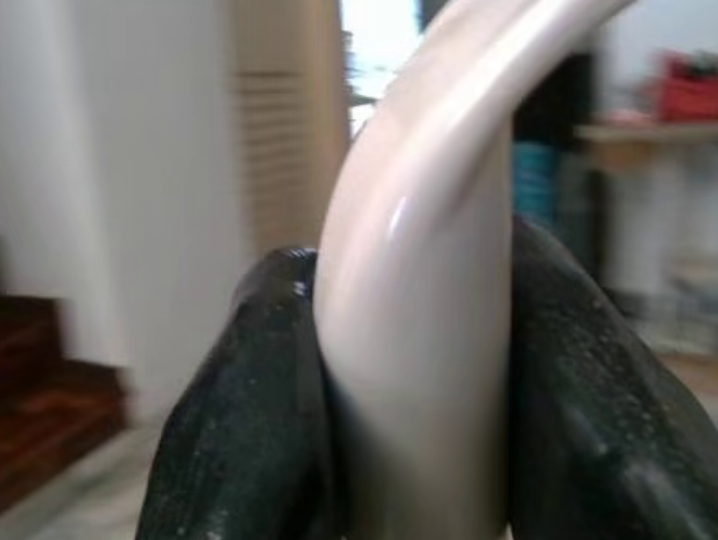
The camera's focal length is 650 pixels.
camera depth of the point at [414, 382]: 0.063 m
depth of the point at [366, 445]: 0.067 m
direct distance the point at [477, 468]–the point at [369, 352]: 0.018 m
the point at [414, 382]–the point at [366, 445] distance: 0.009 m
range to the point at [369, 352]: 0.063 m
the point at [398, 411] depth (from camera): 0.065 m
